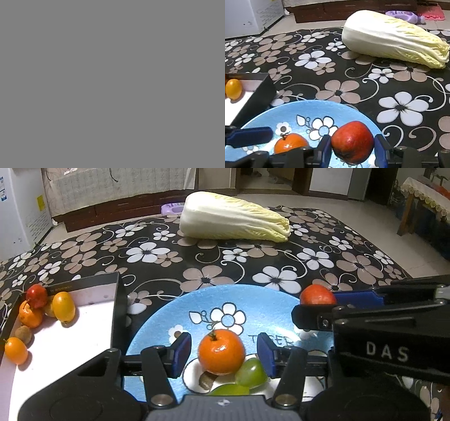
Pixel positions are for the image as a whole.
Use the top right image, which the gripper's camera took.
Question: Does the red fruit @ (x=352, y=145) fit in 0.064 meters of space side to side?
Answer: yes

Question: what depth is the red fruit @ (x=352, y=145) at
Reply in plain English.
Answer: About 0.129 meters.

